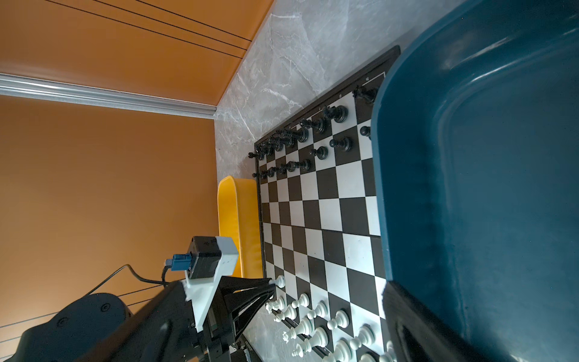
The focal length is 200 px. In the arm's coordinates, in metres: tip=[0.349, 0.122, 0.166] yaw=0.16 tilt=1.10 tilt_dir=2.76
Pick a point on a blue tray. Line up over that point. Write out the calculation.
Blue tray: at (475, 117)
Going straight down, the gripper lands at: (391, 253)
Error right in the image ≈ 0.029 m
Error up in the image ≈ 0.090 m
Image right, in the arm's axes = (cos(yaw), sin(yaw)) = (cos(0.16), sin(0.16)) = (0.987, 0.159)
Image up, in the arm's axes = (-sin(yaw), cos(yaw)) = (-0.159, 0.987)
Move = error right × image right + error up × image up = 0.029 × (0.987, 0.159) + 0.090 × (-0.159, 0.987) = (0.014, 0.093) m
Target = tip + move = (0.349, 0.122) + (0.014, 0.093) = (0.363, 0.215) m
Length of the move = √(0.014² + 0.093²) = 0.094 m
Lined up before moving (within 0.02 m)? 0.094 ≥ 0.02, so no
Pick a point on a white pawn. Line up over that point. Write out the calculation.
White pawn: at (340, 321)
Going straight down, the gripper lands at: (391, 253)
Error right in the image ≈ -0.081 m
Error up in the image ≈ -0.100 m
Image right, in the arm's axes = (cos(yaw), sin(yaw)) = (cos(0.16), sin(0.16)) = (0.987, 0.159)
Image up, in the arm's axes = (-sin(yaw), cos(yaw)) = (-0.159, 0.987)
Move = error right × image right + error up × image up = -0.081 × (0.987, 0.159) + (-0.100) × (-0.159, 0.987) = (-0.064, -0.112) m
Target = tip + move = (0.349, 0.122) + (-0.064, -0.112) = (0.285, 0.010) m
Length of the move = √((-0.064)² + (-0.112)²) = 0.129 m
Lined up before moving (within 0.02 m)? 0.129 ≥ 0.02, so no
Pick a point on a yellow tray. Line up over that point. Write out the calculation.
Yellow tray: at (238, 190)
Going straight down, the gripper lands at: (391, 253)
Error right in the image ≈ -0.324 m
Error up in the image ≈ 0.025 m
Image right, in the arm's axes = (cos(yaw), sin(yaw)) = (cos(0.16), sin(0.16)) = (0.987, 0.159)
Image up, in the arm's axes = (-sin(yaw), cos(yaw)) = (-0.159, 0.987)
Move = error right × image right + error up × image up = -0.324 × (0.987, 0.159) + 0.025 × (-0.159, 0.987) = (-0.324, -0.027) m
Target = tip + move = (0.349, 0.122) + (-0.324, -0.027) = (0.025, 0.095) m
Length of the move = √((-0.324)² + (-0.027)²) = 0.325 m
Lined up before moving (within 0.02 m)? 0.325 ≥ 0.02, so no
